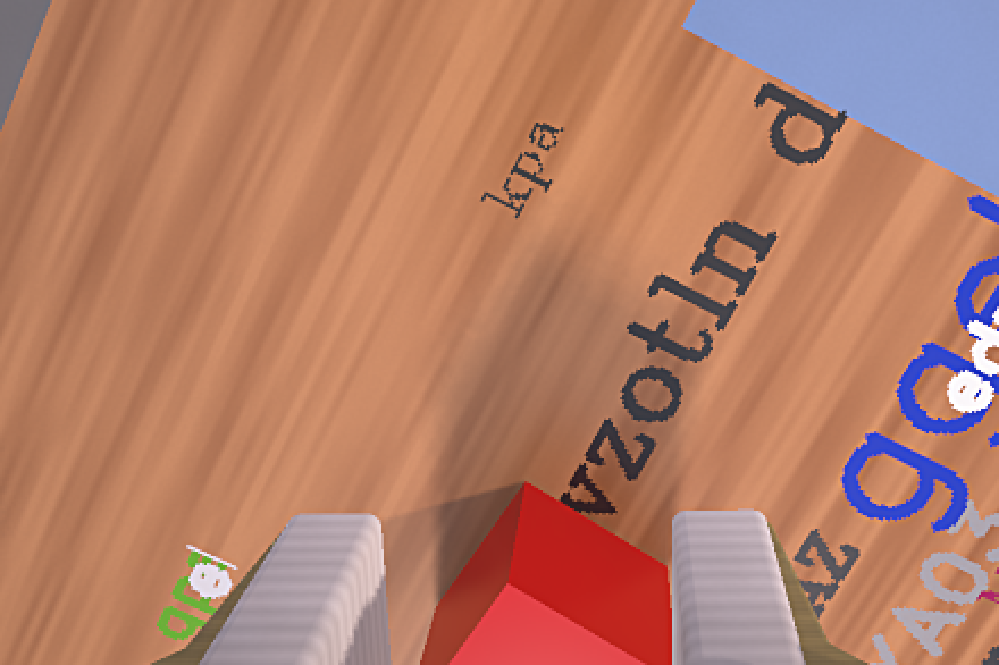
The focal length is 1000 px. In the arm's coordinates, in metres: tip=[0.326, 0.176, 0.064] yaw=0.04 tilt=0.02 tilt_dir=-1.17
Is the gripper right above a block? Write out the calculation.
Block: at (546, 638)
Spot straight below the gripper: (569, 313)
Gap right in the image ≈ -0.004 m
Gap up in the image ≈ -0.043 m
Image right, in the arm's axes = (cos(yaw), sin(yaw)) = (cos(0.04), sin(0.04)) = (0.999, 0.040)
Image up, in the arm's axes = (-sin(yaw), cos(yaw)) = (-0.040, 0.999)
Move = gap right × image right + gap up × image up = -0.004 × (0.999, 0.040) + (-0.043) × (-0.040, 0.999) = (-0.002, -0.043) m
Target = tip + move = (0.326, 0.176) + (-0.002, -0.043) = (0.324, 0.133) m
Length of the move = √((-0.002)² + (-0.043)²) = 0.043 m
Lined up (within 0.02 m)? 0.043 ≥ 0.02, so no
